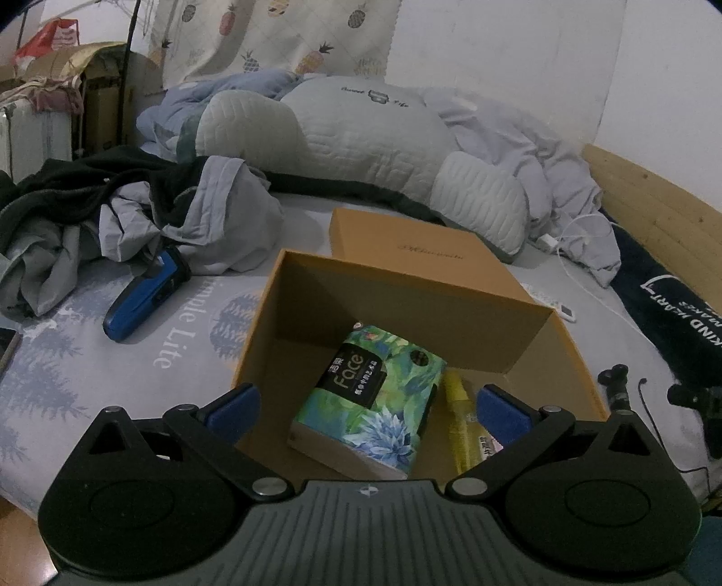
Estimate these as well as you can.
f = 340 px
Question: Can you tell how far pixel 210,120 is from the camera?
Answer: 45.5 centimetres

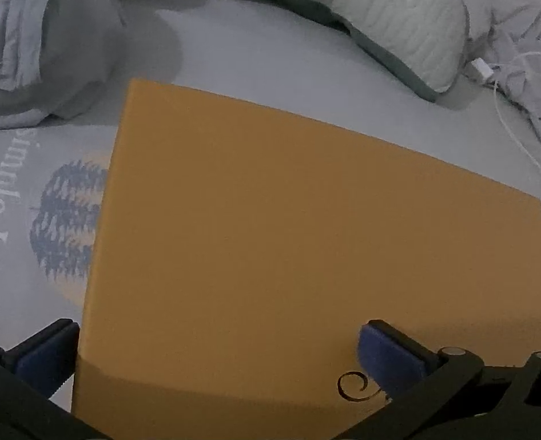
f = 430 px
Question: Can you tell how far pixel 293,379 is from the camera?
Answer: 13.0 centimetres

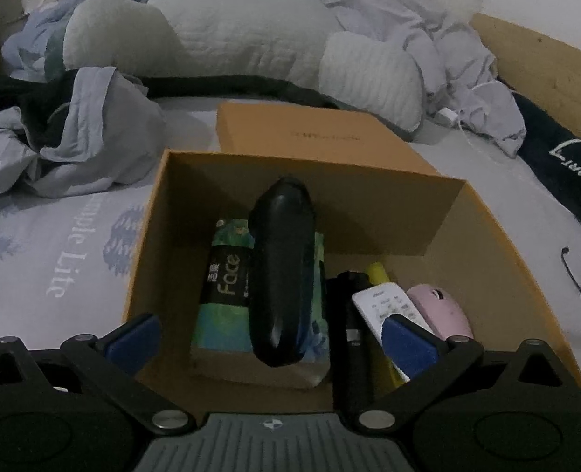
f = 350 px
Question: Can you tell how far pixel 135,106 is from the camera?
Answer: 41.9 centimetres

